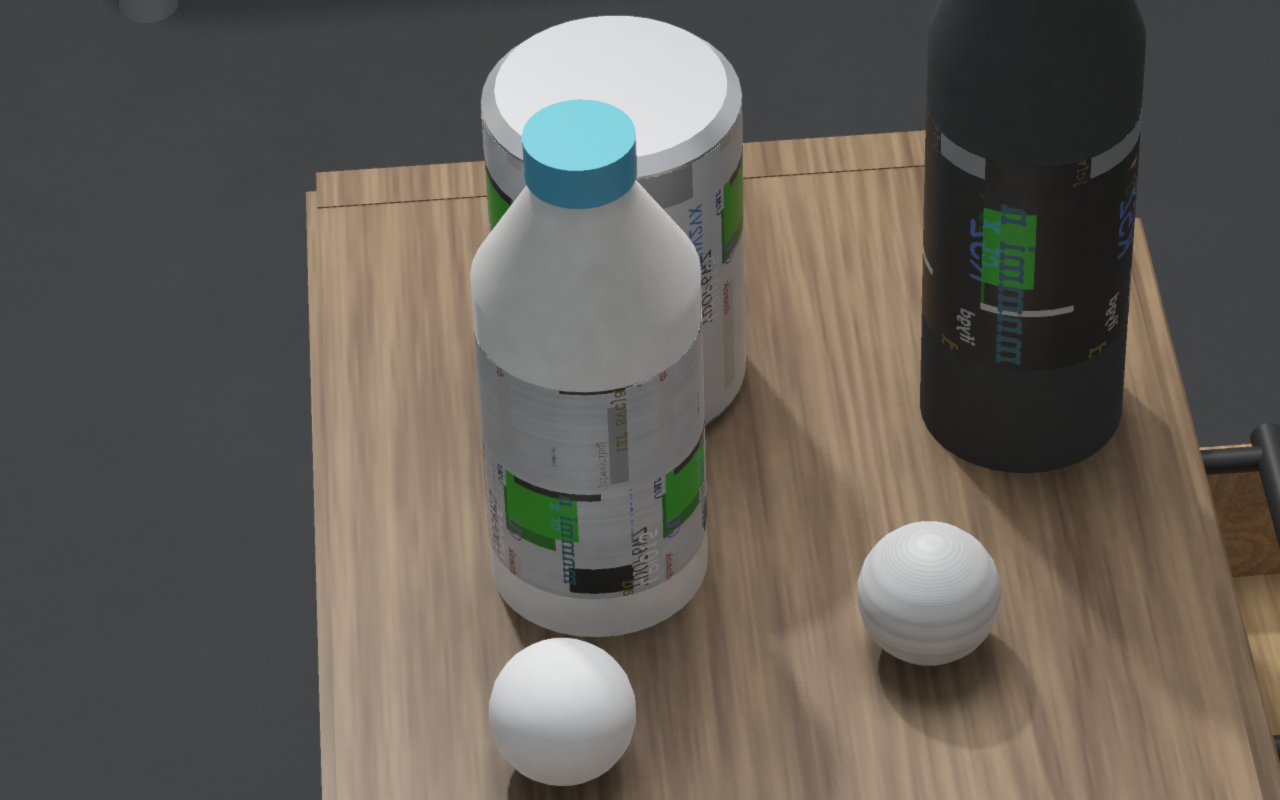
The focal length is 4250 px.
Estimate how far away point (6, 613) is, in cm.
174.1
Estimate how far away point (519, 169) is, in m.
1.190
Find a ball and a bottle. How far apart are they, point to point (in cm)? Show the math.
Ball: at (929, 593), depth ≈ 115.7 cm
Bottle: at (590, 386), depth ≈ 113.3 cm
Offset across the image ≈ 10.8 cm
Depth offset = 115.7 - 113.3 = 2.4 cm
Total distance = √(offset across the image² + depth offset²) = √(10.8² + 2.4²) = 11.1 cm
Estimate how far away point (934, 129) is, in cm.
118.0
